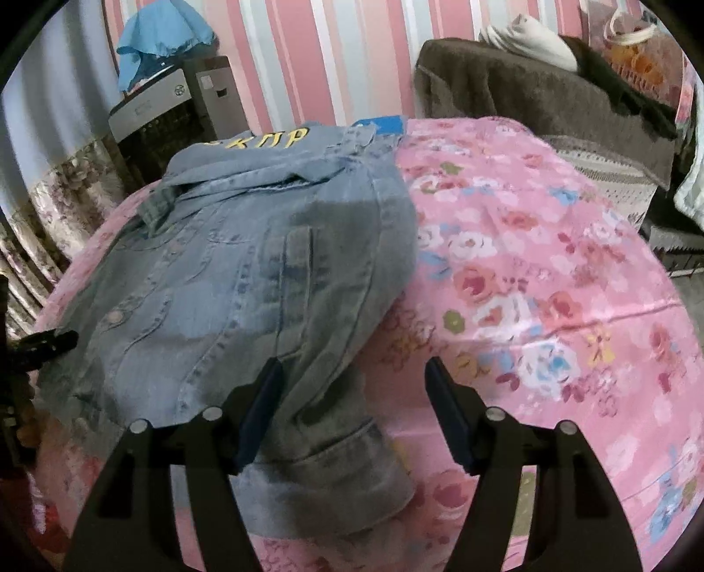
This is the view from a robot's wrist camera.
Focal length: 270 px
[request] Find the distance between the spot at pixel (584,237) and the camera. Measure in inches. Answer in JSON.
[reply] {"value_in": 6.6}
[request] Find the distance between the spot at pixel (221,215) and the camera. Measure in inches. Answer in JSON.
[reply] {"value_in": 10.9}
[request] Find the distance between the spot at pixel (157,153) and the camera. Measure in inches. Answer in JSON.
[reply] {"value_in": 23.7}
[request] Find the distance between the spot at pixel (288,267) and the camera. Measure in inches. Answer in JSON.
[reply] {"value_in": 7.2}
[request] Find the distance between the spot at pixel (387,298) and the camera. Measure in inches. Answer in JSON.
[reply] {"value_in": 5.6}
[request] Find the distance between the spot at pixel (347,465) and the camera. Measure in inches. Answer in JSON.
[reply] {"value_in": 3.6}
